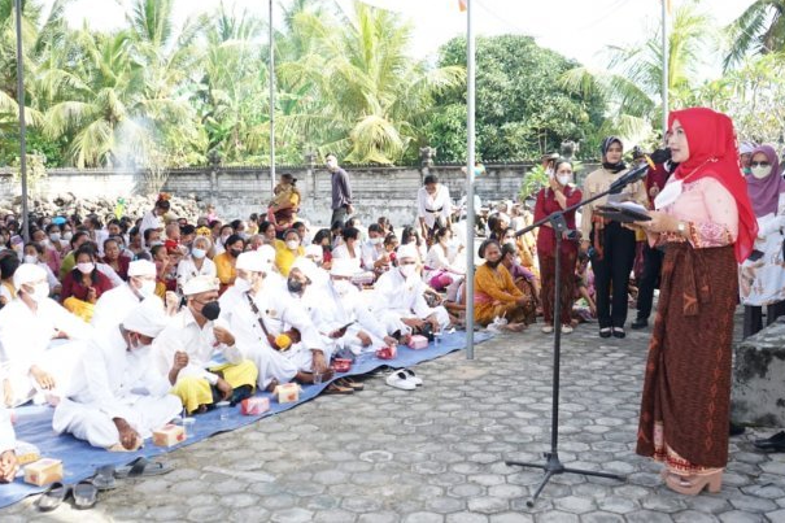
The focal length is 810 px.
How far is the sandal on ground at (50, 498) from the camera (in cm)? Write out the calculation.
Edges: (39, 511), (66, 484)
True size across the view ≈ 18.2 cm
Apparent size = √((66 - 39)² + (511 - 484)²) = 38 px
Distance from the camera = focal length × true size / apparent size = 810 × 18.2 / 38 = 387.9 cm
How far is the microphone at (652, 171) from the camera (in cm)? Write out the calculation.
Edges: (631, 171), (671, 155)
True size across the view ≈ 19.7 cm
Apparent size = √((671 - 631)² + (171 - 155)²) = 43 px
Distance from the camera = focal length × true size / apparent size = 810 × 19.7 / 43 = 371.1 cm
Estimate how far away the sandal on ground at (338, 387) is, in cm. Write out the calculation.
Edges: (326, 388), (355, 388)
True size across the view ≈ 21.4 cm
Apparent size = 355 - 326 = 29 px
Distance from the camera = focal length × true size / apparent size = 810 × 21.4 / 29 = 597.7 cm
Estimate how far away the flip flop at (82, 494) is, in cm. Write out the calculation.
Edges: (84, 480), (84, 509)
True size across the view ≈ 14.1 cm
Apparent size = 509 - 480 = 29 px
Distance from the camera = focal length × true size / apparent size = 810 × 14.1 / 29 = 393.8 cm
